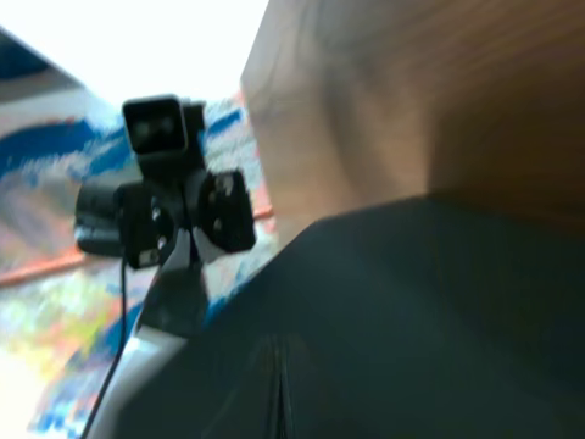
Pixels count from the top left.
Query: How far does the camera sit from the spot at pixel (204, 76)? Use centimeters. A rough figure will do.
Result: 107 cm
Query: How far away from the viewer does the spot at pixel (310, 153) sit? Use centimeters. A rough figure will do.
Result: 52 cm
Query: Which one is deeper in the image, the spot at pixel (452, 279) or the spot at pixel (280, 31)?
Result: The spot at pixel (280, 31)
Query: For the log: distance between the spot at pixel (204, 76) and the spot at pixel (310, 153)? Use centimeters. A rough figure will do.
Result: 68 cm
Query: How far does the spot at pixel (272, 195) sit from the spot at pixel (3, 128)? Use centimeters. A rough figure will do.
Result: 78 cm
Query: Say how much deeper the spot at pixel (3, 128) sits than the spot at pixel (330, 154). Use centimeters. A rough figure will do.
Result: 60 cm
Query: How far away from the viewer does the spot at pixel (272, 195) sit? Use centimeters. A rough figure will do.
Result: 94 cm
